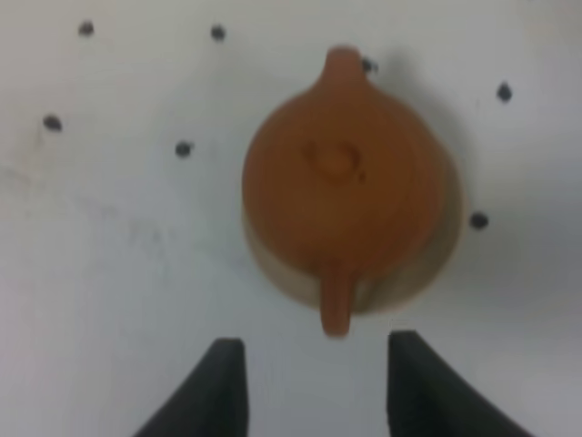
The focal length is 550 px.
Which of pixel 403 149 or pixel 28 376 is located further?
pixel 28 376

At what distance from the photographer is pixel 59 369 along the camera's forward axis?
0.292 metres

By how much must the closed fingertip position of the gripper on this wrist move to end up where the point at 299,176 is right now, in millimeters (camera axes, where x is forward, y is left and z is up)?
(95, 0, 47)

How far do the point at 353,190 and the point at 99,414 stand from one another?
0.589ft

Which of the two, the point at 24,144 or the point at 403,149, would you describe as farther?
the point at 24,144

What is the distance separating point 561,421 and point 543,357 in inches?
1.11

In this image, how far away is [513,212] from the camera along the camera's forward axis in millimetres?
268

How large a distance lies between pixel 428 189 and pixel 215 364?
0.465 feet

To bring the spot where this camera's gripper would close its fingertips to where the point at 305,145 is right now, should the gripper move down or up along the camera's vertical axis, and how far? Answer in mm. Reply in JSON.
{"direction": "up", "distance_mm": 59}

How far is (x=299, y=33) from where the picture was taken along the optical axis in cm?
30.6

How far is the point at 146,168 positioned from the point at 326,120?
12.7 centimetres

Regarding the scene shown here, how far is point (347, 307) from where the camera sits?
0.225 meters

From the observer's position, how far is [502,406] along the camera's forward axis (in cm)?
25.3

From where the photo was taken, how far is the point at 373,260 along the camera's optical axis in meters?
0.214

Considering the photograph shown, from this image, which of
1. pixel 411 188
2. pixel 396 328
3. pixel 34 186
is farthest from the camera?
pixel 34 186

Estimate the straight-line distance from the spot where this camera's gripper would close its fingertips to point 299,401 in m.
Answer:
0.159

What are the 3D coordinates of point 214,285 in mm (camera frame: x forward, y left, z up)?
(286, 41, -34)

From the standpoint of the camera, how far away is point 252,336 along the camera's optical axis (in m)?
0.278

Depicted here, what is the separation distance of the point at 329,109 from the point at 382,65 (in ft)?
0.289

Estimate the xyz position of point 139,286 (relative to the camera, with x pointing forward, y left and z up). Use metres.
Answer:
(0.293, 0.081, -0.035)

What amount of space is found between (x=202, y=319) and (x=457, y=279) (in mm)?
129

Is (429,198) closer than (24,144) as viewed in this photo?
Yes

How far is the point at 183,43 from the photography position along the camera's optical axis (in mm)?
316

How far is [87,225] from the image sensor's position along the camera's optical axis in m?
0.304

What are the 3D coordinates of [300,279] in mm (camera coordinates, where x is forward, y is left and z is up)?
(270, -4, -29)

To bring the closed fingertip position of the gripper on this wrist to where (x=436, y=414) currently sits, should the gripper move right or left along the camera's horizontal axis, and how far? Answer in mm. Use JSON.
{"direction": "right", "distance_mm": 19}

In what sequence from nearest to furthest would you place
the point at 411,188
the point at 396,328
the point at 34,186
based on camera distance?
the point at 411,188 → the point at 396,328 → the point at 34,186
